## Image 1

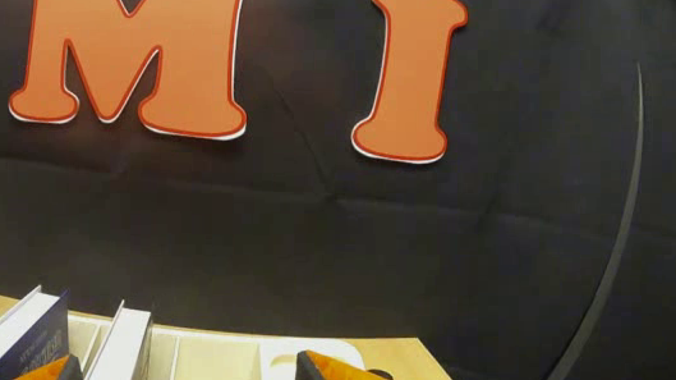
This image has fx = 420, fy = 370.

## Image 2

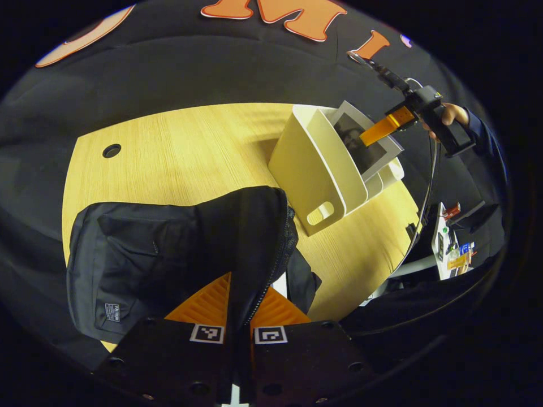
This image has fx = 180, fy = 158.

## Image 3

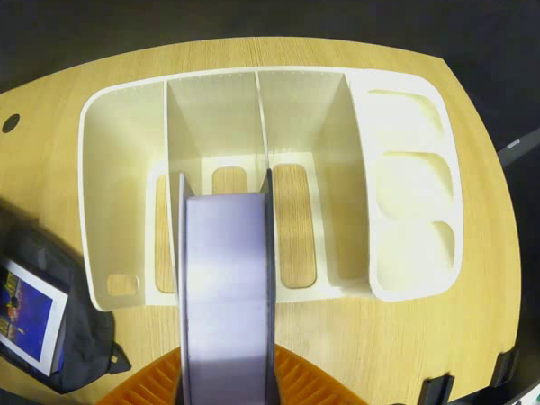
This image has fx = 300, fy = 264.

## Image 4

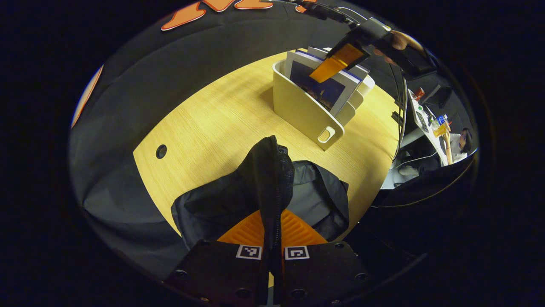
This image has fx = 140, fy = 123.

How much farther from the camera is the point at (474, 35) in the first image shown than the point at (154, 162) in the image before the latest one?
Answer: 27.1 cm
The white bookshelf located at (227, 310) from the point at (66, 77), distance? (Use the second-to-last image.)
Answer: 64.7 cm
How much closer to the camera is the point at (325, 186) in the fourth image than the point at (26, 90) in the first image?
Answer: 15.5 cm
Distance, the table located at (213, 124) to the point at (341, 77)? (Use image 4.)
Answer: 40.7 cm
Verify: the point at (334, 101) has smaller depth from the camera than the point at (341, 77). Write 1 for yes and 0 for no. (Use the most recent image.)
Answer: 0
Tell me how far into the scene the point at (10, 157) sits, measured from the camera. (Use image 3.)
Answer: 39.8 cm
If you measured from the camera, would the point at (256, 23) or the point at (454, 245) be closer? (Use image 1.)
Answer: The point at (256, 23)
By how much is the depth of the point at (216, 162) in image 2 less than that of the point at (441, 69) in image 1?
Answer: 20.9 cm
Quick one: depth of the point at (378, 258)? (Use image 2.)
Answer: 47.4 cm
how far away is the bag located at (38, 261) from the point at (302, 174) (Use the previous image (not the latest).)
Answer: 40.3 cm
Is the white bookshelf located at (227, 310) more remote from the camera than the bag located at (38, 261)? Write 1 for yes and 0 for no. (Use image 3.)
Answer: 0
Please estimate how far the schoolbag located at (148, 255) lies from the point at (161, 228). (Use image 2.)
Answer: 5.9 cm
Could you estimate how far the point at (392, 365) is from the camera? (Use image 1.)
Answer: 68.4 cm
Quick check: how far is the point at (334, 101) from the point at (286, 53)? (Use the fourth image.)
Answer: 63.2 cm
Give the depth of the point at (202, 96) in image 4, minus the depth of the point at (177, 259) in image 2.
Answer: 21.0 cm
